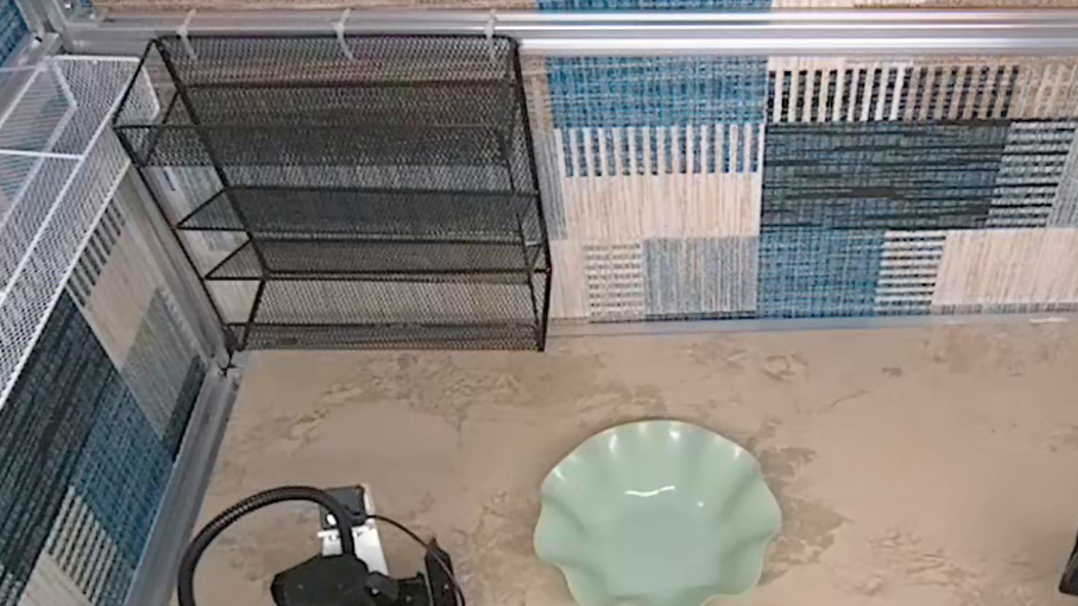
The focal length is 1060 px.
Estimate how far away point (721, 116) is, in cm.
106.9
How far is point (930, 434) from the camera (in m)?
1.142
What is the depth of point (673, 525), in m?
1.058
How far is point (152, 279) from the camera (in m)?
1.146
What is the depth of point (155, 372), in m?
1.148
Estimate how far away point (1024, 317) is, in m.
1.270
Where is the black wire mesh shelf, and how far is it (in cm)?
(327, 190), 112.6 cm
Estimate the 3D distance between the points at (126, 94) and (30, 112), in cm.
8.1
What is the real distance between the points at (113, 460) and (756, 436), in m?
0.650
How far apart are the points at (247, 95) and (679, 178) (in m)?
0.434
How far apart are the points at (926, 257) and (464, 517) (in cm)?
59.3
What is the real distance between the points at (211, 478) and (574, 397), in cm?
39.2
